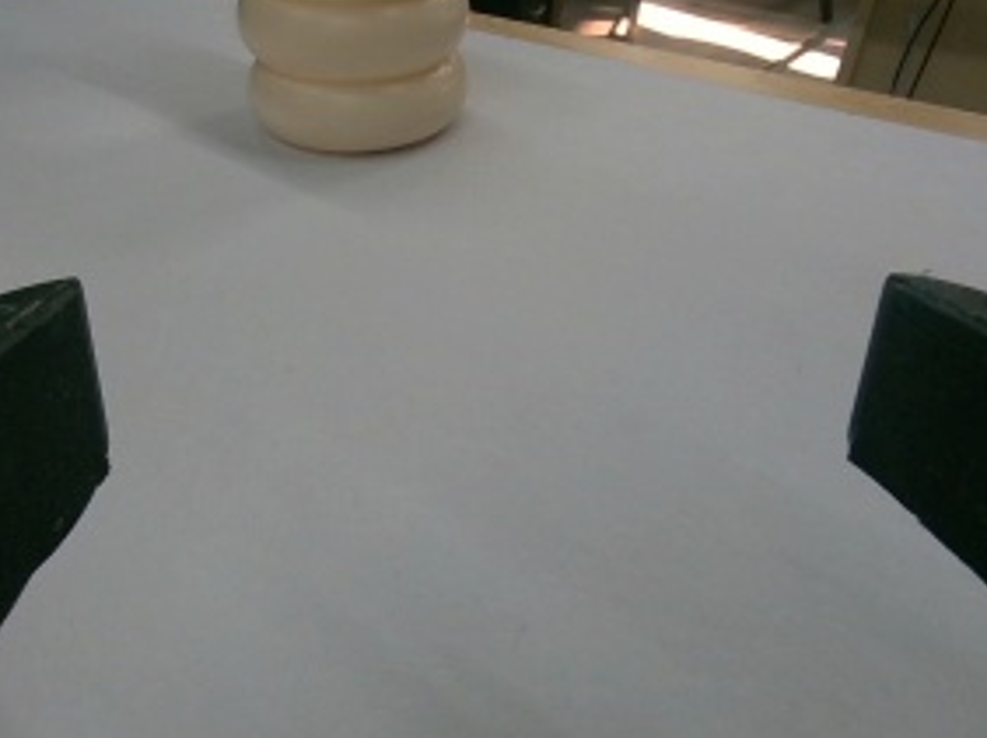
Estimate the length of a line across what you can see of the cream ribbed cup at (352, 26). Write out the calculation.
Actual span ≈ 9.5 cm
Opposite edges: (239, 26), (463, 26)
Span in the image = 463 - 239 = 224 px
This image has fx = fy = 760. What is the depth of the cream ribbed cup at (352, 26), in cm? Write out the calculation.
Distance = focal length * actual span / span in the image = 760 * 9.5 / 224 = 32.2 cm
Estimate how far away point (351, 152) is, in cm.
33.4
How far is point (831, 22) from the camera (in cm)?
300.9
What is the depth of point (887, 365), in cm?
7.7
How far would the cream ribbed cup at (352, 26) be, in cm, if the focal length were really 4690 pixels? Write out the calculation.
Distance = focal length * actual span / span in the image = 4690 * 9.5 / 224 = 198.9 cm
